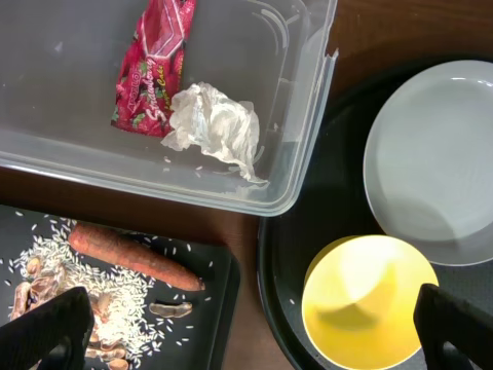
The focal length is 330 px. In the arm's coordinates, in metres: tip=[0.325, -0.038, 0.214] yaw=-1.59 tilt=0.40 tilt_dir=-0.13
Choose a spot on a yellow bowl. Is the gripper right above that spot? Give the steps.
Yellow bowl: at (369, 270)
Spot straight below the gripper: (244, 207)
Gap right in the image ≈ 0.122 m
Gap up in the image ≈ -0.062 m
Image right, in the arm's axes = (cos(yaw), sin(yaw)) = (cos(-1.59), sin(-1.59)) = (-0.019, -1.000)
Image up, in the arm's axes = (-sin(yaw), cos(yaw)) = (1.000, -0.019)
Move = gap right × image right + gap up × image up = 0.122 × (-0.019, -1.000) + (-0.062) × (1.000, -0.019) = (-0.064, -0.121) m
Goal = tip + move = (0.325, -0.038) + (-0.064, -0.121) = (0.261, -0.159) m
Length of the move = √((-0.064)² + (-0.121)²) = 0.137 m
Lined up (within 0.02 m)? 0.137 ≥ 0.02, so no
